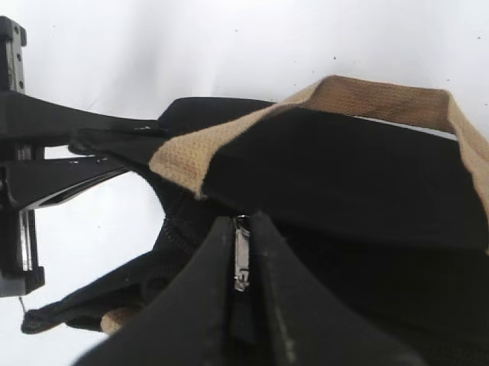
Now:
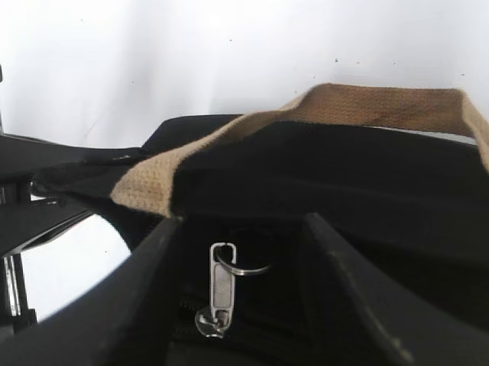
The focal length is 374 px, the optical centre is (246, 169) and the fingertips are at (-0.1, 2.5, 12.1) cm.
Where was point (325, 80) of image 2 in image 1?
[331, 73]
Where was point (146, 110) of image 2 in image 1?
[149, 90]
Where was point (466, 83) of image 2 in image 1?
[450, 83]
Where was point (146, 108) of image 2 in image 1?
[149, 88]
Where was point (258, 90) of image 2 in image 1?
[260, 77]
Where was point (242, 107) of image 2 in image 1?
[243, 92]
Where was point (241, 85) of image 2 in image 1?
[243, 72]
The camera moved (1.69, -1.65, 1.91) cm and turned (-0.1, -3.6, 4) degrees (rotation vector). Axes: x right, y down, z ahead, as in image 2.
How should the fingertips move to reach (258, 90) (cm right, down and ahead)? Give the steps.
In image 1: (260, 77)
Lens distortion: small
Corrected for the turn = (260, 77) rotated by (0.1, 3.6, -4) degrees = (277, 74)
Shift in x = 277 - 258 = 19 px
Pixels from centre = 277 - 246 = 31 px
Depth = (focal length * move right - pixels from centre * move ahead) / shift = (374 * 1.69 - 31 * 1.91) / 19 = (632.06 - 59.21) / 19 = 572.85 / 19 = 30.2 cm
Right of the camera = (x - centre x) * depth / focal length = (258 - 246) * 30.2 / 374 = 1.0 cm
Down from the camera = (y - centre y) * depth / focal length = (90 - 169) * 30.2 / 374 = -6.4 cm
From the fingertips = (right, down, depth) - fingertips = (1.0, -6.4, 30.2) - (-0.1, 2.5, 12.1) = (1.1, -8.9, 18.1) cm
Between the fingers? no
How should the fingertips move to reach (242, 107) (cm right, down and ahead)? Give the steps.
In image 1: (243, 92)
Lens distortion: small
Corrected for the turn = (243, 92) rotated by (0.1, 3.6, -4) degrees = (261, 91)
Shift in x = 261 - 242 = 19 px
Pixels from centre = 261 - 246 = 15 px
Depth = (focal length * move right - pixels from centre * move ahead) / shift = (374 * 1.69 - 15 * 1.91) / 19 = (632.06 - 28.65) / 19 = 603.41 / 19 = 31.8 cm
Right of the camera = (x - centre x) * depth / focal length = (242 - 246) * 31.8 / 374 = -0.3 cm
Down from the camera = (y - centre y) * depth / focal length = (107 - 169) * 31.8 / 374 = -5.3 cm
From the fingertips = (right, down, depth) - fingertips = (-0.3, -5.3, 31.8) - (-0.1, 2.5, 12.1) = (-0.2, -7.8, 19.7) cm
Between the fingers? no
